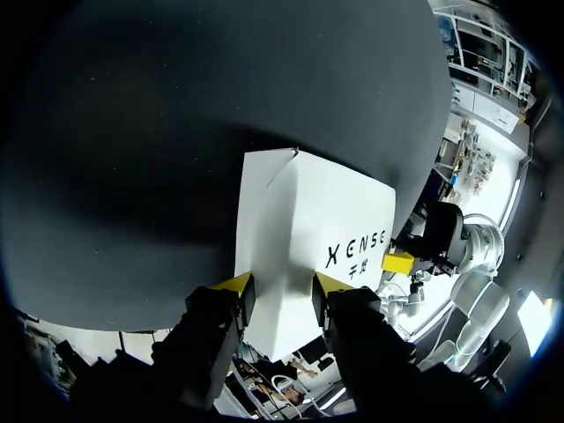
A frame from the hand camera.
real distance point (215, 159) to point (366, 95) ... 6.1 inches
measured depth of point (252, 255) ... 4.0 inches
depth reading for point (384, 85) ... 6.2 inches
